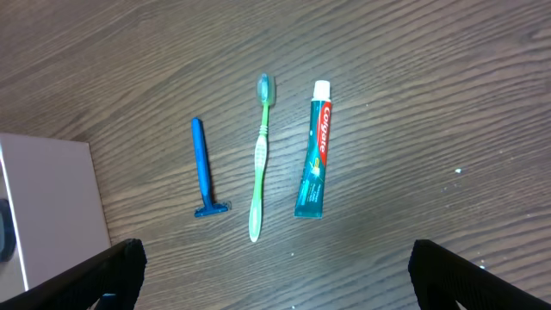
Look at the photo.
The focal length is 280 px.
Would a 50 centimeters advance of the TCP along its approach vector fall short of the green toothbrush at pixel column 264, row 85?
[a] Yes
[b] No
[b] No
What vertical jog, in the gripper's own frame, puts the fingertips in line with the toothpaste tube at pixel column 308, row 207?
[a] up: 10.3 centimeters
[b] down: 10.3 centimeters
[b] down: 10.3 centimeters
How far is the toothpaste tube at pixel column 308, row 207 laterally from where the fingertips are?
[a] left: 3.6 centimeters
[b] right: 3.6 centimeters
[b] right: 3.6 centimeters
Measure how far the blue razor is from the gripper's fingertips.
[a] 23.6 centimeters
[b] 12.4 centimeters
[a] 23.6 centimeters
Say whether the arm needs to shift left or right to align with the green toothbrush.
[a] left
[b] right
[a] left
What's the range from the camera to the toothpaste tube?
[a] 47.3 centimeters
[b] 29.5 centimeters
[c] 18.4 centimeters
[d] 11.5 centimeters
[b] 29.5 centimeters
